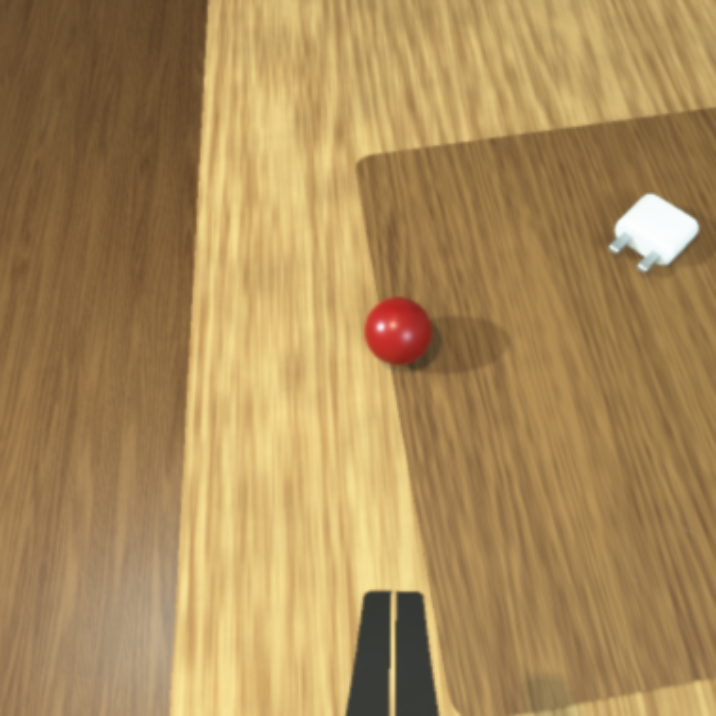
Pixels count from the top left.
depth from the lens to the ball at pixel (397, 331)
I'd say 31.9 cm.
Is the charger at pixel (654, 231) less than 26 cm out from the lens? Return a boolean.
false
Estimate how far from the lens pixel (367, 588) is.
Pixel (367, 588) sits about 29.0 cm away.
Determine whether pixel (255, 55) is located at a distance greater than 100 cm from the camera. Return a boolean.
false
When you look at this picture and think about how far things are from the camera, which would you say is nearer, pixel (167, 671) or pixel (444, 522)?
pixel (444, 522)
